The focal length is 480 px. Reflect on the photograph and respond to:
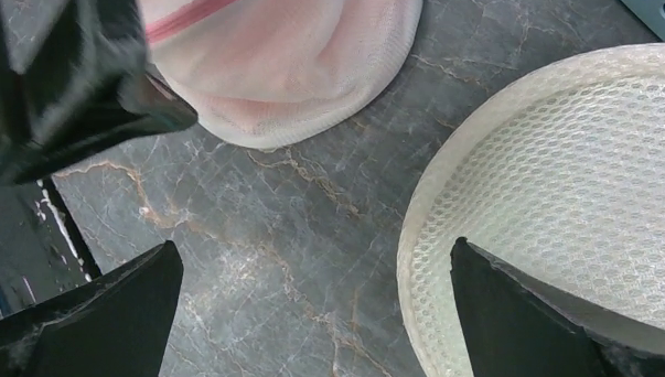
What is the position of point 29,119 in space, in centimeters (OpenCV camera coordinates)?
(-8.0, -1.8, 12.3)

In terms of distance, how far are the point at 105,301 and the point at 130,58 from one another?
0.05 metres

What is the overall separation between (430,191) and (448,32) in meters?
0.10

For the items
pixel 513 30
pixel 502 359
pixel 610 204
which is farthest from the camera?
pixel 513 30

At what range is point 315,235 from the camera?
0.828 ft

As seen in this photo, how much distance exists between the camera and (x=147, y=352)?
0.12 meters

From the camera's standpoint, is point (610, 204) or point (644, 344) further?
point (610, 204)

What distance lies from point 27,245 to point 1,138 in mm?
206

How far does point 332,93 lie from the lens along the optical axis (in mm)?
232

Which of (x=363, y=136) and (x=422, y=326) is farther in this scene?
(x=363, y=136)

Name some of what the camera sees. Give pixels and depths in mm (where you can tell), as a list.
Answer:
- bag (297, 43): 222 mm
- cream honeycomb-mesh round disc (626, 174)

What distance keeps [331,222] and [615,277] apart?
133 millimetres

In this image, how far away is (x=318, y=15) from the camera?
22.1cm

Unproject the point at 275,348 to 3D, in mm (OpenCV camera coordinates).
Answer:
(-30, 83, 245)

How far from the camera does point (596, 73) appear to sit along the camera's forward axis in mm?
182

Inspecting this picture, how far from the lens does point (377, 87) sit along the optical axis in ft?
0.80

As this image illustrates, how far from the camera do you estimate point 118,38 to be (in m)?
0.10

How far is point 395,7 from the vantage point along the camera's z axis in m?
0.24
